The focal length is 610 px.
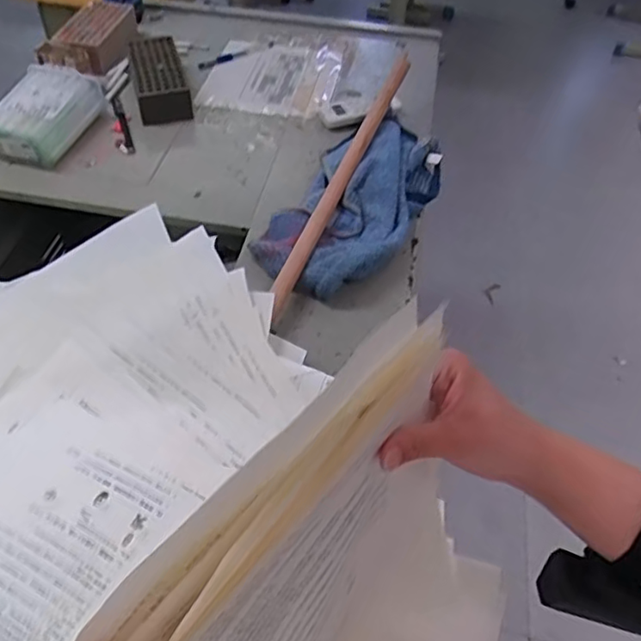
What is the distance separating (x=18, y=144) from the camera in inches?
32.92

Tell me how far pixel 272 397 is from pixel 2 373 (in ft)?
1.00

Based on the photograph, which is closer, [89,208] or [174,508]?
[174,508]

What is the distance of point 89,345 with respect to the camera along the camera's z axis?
64.5 centimetres

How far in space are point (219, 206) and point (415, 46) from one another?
2.036 feet

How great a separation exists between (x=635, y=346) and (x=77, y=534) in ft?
6.11

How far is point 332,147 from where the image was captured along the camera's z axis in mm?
911

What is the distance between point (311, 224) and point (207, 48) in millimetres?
647

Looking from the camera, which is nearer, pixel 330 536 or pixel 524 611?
pixel 330 536

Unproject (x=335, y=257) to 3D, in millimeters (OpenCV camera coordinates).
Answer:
(16, -71, 688)

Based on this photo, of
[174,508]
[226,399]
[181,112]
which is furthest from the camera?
[181,112]

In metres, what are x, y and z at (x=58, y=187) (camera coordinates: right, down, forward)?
(-0.369, -0.188, 0.847)

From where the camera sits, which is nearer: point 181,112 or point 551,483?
point 551,483

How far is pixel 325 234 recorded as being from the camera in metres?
0.74

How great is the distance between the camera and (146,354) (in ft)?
2.04

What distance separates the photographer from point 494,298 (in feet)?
6.70

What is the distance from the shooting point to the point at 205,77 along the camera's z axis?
1.08 metres

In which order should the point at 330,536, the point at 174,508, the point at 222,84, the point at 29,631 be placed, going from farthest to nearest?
the point at 222,84 → the point at 174,508 → the point at 29,631 → the point at 330,536

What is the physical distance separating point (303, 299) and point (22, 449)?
12.91 inches

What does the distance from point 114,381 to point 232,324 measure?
0.14m

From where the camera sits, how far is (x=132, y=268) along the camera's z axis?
654 millimetres

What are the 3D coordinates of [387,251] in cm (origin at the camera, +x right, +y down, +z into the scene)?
(7.7, -7.9, 70.1)

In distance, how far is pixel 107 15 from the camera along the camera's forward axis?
1.02m
